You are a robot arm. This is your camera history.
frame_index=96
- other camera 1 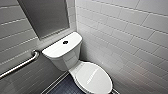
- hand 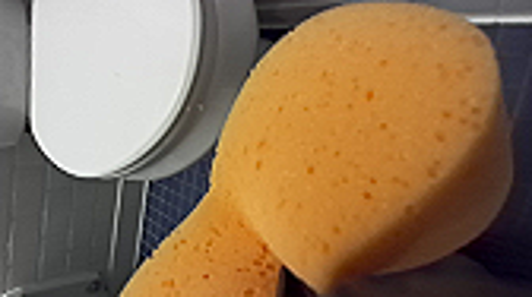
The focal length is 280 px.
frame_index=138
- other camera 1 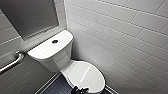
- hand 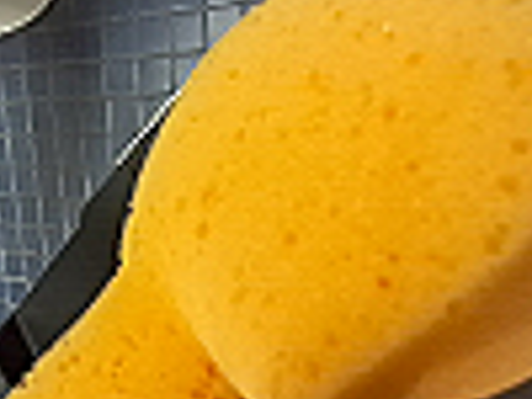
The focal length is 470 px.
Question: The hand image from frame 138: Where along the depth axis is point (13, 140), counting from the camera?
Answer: 721 millimeters

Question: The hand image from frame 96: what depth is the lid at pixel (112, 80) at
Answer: 335 millimeters

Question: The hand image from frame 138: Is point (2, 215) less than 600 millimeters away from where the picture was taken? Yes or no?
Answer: no

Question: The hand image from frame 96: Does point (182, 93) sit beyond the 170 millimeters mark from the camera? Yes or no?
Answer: yes

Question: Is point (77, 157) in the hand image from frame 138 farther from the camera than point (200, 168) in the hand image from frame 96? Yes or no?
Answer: no

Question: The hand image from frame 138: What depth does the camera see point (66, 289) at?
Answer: 429 millimeters

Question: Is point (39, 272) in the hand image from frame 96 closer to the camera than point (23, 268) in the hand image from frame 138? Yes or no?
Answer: no

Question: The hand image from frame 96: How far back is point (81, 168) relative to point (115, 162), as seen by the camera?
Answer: 54 millimeters

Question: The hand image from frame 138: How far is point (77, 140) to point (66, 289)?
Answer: 319 millimeters

